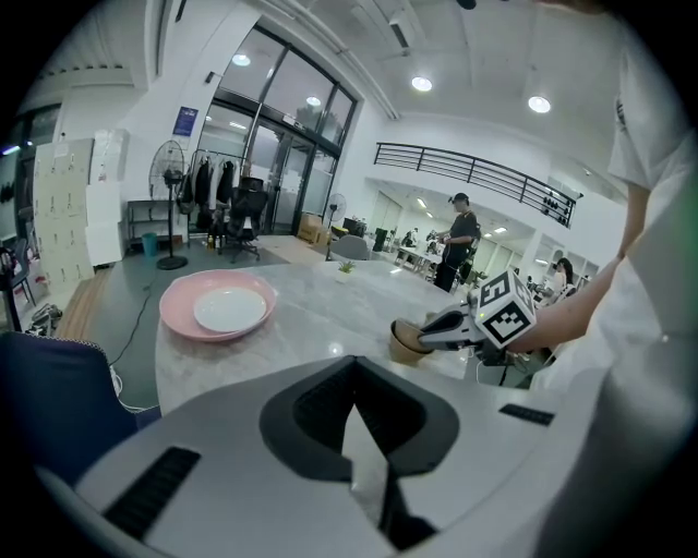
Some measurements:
1. Between point (x=417, y=141) and point (x=343, y=323), which is further from where the shot was taken?
point (x=417, y=141)
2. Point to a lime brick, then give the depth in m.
not in frame
3. How far back from the lens is the held bowl? Give it in m. Roughly is fine.
0.3
